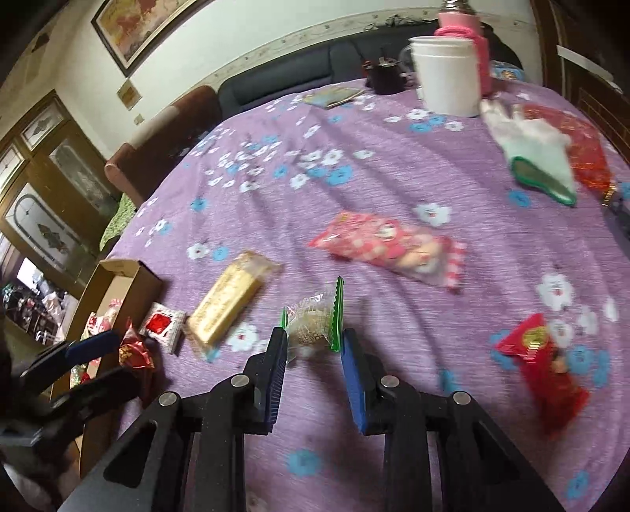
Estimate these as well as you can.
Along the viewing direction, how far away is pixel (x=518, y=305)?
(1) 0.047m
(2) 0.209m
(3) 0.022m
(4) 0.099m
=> (4) 0.099m
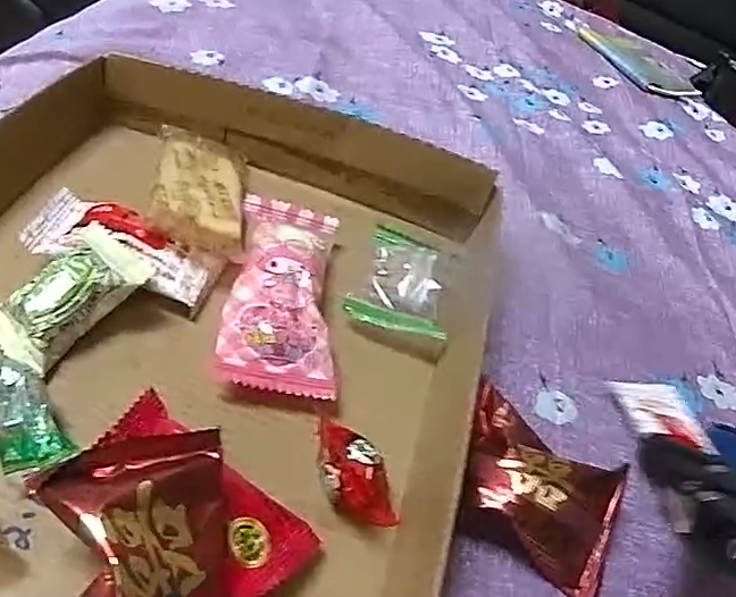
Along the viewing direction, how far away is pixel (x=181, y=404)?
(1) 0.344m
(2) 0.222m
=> (2) 0.222m
